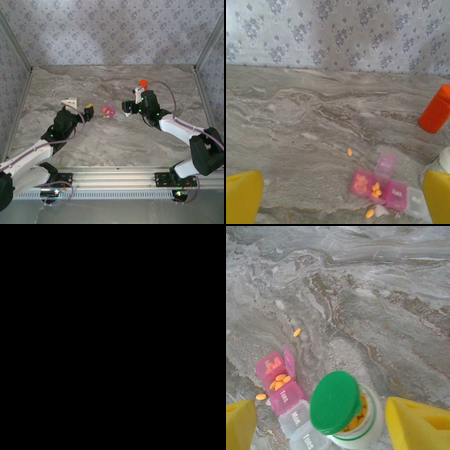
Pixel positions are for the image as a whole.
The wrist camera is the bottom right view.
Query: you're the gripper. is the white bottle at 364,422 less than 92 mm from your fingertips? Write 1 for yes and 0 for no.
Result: 1
